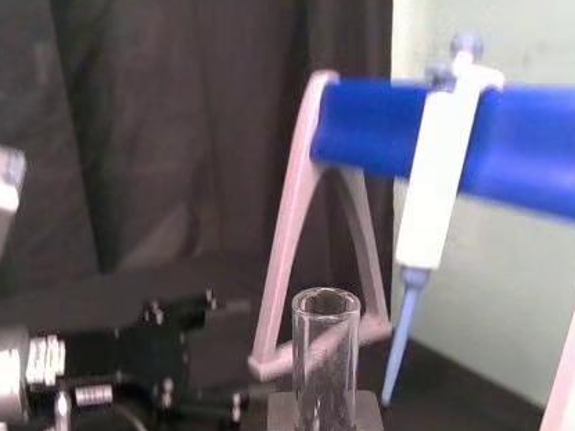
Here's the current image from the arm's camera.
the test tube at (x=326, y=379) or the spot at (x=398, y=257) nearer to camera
The test tube at (x=326, y=379) is nearer the lens.
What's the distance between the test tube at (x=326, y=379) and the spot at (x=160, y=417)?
About 0.227 m apart.
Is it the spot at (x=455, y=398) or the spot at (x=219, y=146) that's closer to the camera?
The closer one is the spot at (x=455, y=398).
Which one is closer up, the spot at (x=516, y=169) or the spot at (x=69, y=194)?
The spot at (x=516, y=169) is nearer the lens.
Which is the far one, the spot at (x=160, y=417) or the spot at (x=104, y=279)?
The spot at (x=104, y=279) is the more distant one.
